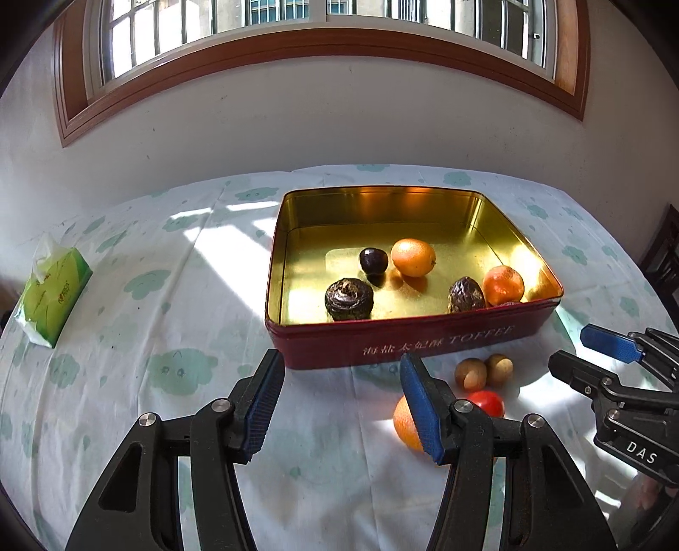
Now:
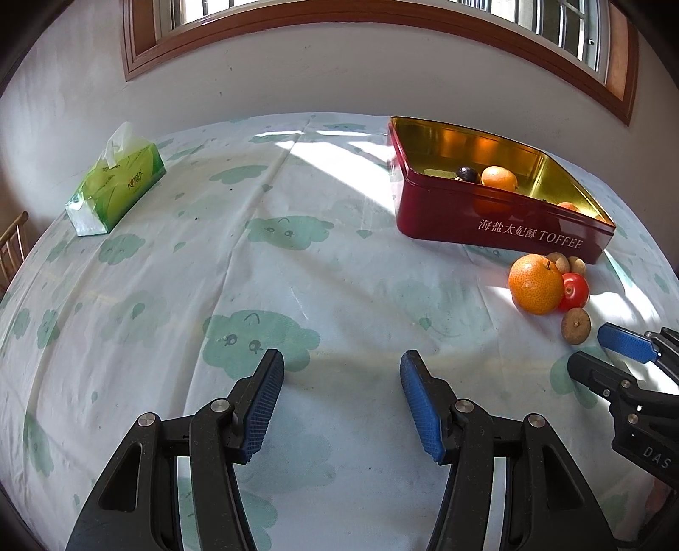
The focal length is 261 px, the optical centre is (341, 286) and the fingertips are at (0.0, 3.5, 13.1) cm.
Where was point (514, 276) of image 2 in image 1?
[397, 418]
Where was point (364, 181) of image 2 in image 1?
[254, 289]
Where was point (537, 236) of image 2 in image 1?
[446, 342]
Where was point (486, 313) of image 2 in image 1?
[363, 458]
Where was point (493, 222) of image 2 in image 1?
[381, 347]
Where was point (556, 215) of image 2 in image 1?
[472, 319]
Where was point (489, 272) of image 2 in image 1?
[375, 404]
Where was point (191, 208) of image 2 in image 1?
[109, 332]
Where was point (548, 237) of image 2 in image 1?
[462, 338]
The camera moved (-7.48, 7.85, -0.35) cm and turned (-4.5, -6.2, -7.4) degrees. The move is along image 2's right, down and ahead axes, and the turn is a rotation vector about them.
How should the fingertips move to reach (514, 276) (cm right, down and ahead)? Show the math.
Same point in image 1: (397, 418)
Lens distortion: too large to triangulate
Depth ≈ 14.2 cm
Right of the camera ≈ 11.2 cm
Down from the camera ≈ -0.6 cm
From the fingertips = (right, down, depth) − fingertips = (11.2, -0.6, 14.2) − (0.0, 3.5, 13.1) = (11.2, -4.1, 1.1) cm
Would closing now pinch that exact spot? no
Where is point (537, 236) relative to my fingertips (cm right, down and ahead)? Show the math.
Same point in image 1: (446, 342)
Lens distortion: too large to triangulate
Depth ≈ 16.7 cm
Right of the camera ≈ 16.1 cm
Down from the camera ≈ -4.1 cm
From the fingertips = (right, down, depth) − fingertips = (16.1, -4.1, 16.7) − (0.0, 3.5, 13.1) = (16.1, -7.6, 3.6) cm
Would closing now pinch that exact spot? no
